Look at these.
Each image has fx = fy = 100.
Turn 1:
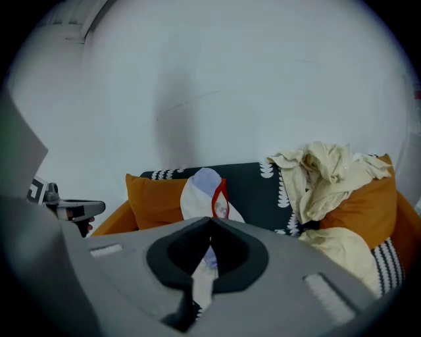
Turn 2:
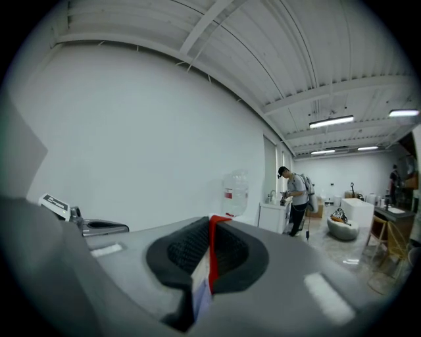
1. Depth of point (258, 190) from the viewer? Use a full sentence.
The distance between the camera and point (258, 190) comes out to 183.5 centimetres.
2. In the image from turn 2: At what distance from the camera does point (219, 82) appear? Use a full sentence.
The camera depth at point (219, 82) is 135.6 centimetres.
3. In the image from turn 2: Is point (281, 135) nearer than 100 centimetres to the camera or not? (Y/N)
N
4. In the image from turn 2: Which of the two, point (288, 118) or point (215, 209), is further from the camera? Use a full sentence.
Comparing point (288, 118) with point (215, 209), the object at greater depth is point (288, 118).
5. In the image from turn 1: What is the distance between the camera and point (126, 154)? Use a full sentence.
The camera is separated from point (126, 154) by 63.5 centimetres.
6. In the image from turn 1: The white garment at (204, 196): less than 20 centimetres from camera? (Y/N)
N
